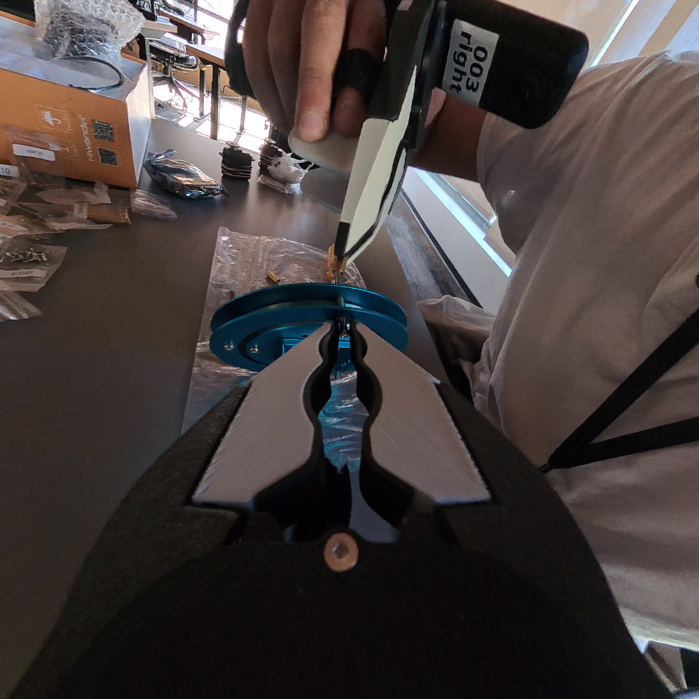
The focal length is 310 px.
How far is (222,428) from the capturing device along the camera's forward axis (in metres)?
0.079

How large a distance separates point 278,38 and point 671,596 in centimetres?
45.9

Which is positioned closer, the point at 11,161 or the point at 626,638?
the point at 626,638

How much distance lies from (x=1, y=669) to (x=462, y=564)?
0.170m

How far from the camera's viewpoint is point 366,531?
0.181 m

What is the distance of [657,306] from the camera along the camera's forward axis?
9.70 inches

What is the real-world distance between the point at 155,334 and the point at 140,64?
1.878ft

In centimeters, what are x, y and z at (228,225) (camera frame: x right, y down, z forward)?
(-15.1, -15.4, 38.6)

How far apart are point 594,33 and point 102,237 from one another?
291.7 cm

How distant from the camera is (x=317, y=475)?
0.071m

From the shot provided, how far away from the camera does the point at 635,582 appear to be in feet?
0.837

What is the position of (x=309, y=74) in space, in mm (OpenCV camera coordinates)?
(-21, -137, 156)

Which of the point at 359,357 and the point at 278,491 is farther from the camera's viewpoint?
the point at 359,357

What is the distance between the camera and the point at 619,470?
0.880 ft

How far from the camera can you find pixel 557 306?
31.9 centimetres

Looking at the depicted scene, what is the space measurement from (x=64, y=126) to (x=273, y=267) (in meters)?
0.242

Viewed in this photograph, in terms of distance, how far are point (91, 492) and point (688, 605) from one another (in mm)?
401

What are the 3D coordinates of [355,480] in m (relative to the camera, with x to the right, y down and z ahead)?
(0.004, 0.087, 0.201)

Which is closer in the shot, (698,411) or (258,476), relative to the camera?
(258,476)

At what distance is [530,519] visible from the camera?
2.38 inches

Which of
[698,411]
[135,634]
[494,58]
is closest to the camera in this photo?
[135,634]

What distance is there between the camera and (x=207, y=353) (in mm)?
234

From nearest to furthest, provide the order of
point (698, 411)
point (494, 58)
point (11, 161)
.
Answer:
1. point (494, 58)
2. point (698, 411)
3. point (11, 161)
